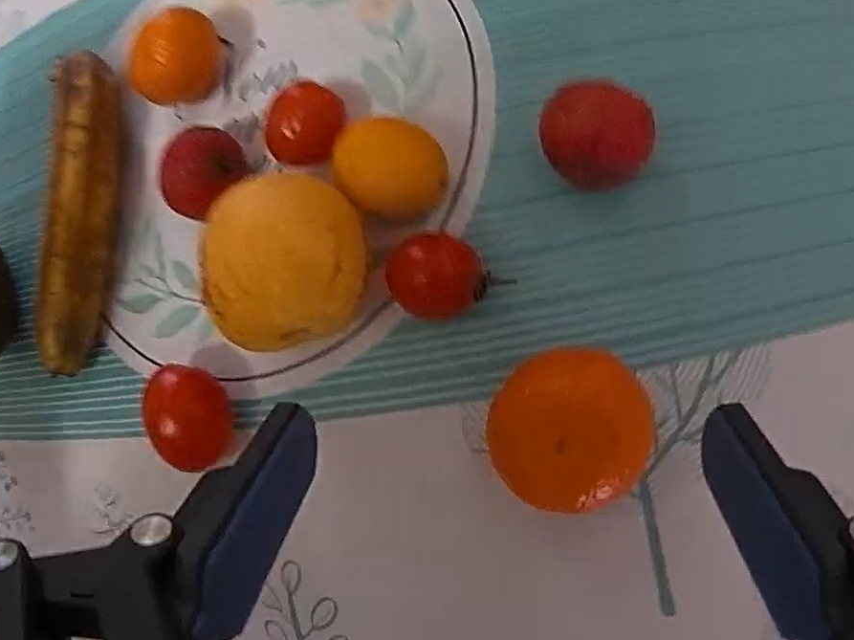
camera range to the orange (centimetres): 14.3
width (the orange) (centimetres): 4.6
